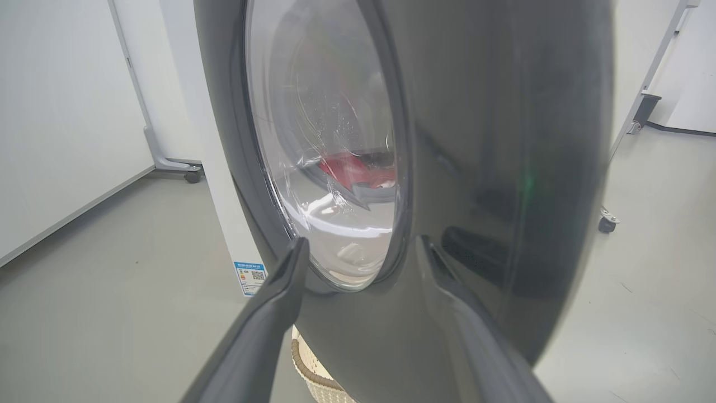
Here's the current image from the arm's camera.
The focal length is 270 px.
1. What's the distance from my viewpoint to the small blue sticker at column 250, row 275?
About 58.9 centimetres
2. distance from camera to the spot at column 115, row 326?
About 56.9 centimetres
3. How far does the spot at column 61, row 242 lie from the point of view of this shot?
About 78.3 centimetres
